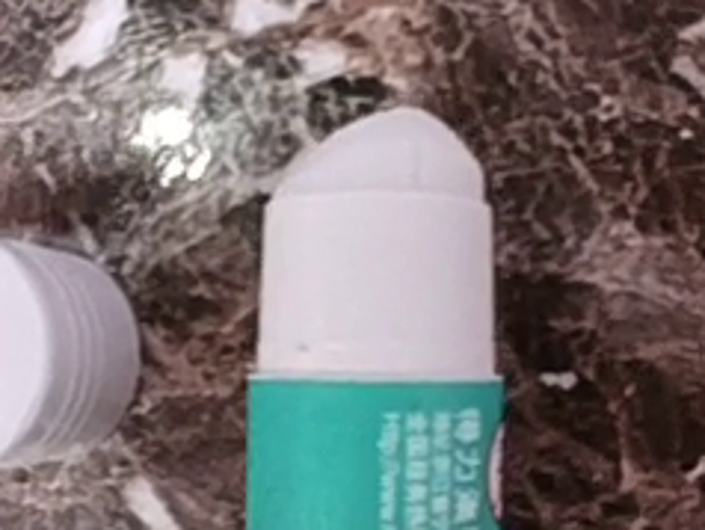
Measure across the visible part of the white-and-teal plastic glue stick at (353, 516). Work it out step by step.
Actual span ≈ 1.9 cm
Opposite edges: (251, 514), (496, 519)
Span in the image = √((496 - 251)² + (519 - 514)²) = 245 px
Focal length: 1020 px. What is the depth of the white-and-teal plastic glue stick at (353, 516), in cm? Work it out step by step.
Distance from the camera = focal length × actual span / span in the image = 1020 × 1.9 / 245 = 7.9 cm
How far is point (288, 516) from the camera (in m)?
0.075
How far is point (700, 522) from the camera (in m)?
0.096
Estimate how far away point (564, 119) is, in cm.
10.5
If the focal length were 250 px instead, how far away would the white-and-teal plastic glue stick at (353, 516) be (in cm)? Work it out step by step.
Distance from the camera = focal length × actual span / span in the image = 250 × 1.9 / 245 = 1.9 cm
